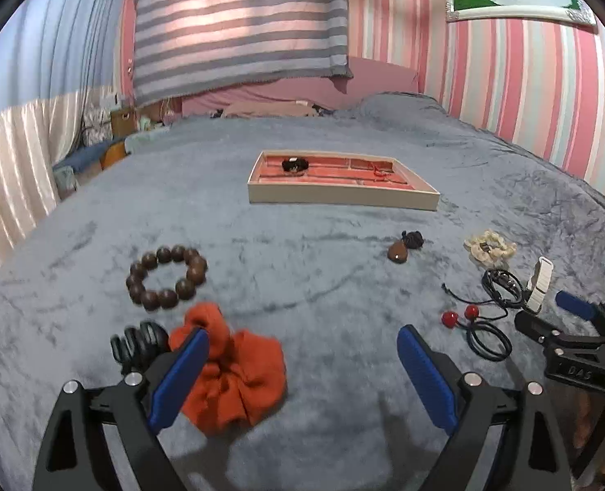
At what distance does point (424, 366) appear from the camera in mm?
76

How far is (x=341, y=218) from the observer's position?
1.179ft

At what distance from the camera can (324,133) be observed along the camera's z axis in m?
0.996

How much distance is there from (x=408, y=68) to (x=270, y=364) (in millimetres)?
2471

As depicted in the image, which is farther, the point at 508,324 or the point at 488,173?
the point at 488,173

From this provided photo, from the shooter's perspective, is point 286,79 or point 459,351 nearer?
point 459,351

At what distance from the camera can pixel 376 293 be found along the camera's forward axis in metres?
0.234

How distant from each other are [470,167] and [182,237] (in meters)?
0.824

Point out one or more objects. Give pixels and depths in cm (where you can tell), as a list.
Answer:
- knotted black cord (414,240)
- shallow rectangular jewelry tray (342,198): 39.3 cm
- orange fabric scrunchie (236,380): 13.2 cm
- dark ribbed coil tie (140,339)

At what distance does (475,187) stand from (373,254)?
49.3cm

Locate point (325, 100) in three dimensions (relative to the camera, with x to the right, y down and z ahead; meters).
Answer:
(0.180, -1.159, 1.769)

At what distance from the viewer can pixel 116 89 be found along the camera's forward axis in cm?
145.9

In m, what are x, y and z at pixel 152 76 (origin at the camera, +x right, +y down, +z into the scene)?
(-1.184, -1.367, 1.407)

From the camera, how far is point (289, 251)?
28.8 centimetres

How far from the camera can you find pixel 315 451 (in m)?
0.115

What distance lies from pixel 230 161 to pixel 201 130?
26.23 inches

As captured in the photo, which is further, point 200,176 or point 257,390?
point 200,176

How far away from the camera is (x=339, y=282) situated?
0.247 m
